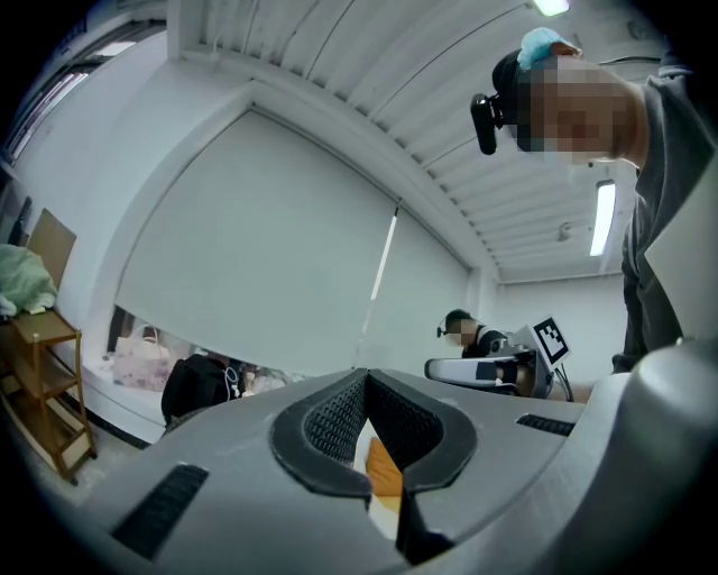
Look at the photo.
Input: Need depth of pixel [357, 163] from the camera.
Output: Approximately 141.7cm.
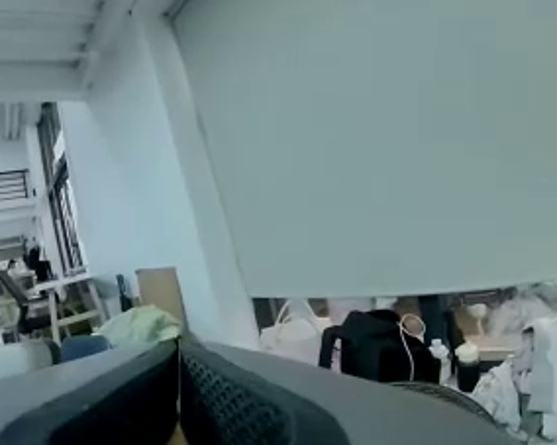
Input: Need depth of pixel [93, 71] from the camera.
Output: Approximately 190.9cm.
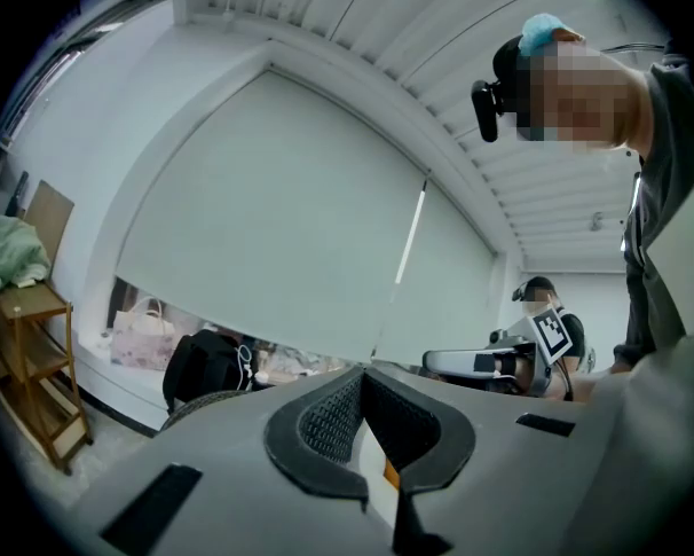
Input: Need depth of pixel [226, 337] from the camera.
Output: Approximately 66.3cm.
